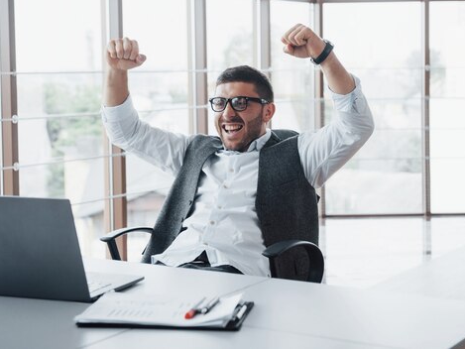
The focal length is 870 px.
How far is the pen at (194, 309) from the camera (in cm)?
166.0
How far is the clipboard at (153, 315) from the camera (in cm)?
164.6
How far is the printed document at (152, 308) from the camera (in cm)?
169.6
